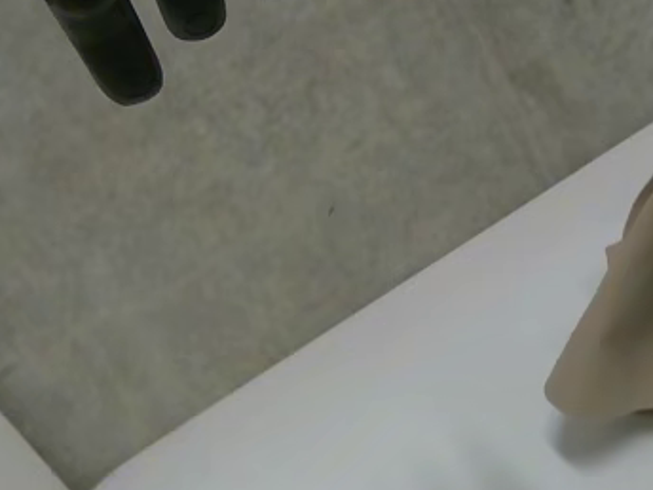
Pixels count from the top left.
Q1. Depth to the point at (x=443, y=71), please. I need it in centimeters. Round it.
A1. 71 centimetres.

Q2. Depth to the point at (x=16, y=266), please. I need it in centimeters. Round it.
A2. 71 centimetres.

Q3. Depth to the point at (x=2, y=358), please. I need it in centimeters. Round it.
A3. 72 centimetres.

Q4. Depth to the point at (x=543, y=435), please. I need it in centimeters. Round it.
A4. 38 centimetres.

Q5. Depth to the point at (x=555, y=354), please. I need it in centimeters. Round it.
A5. 45 centimetres.

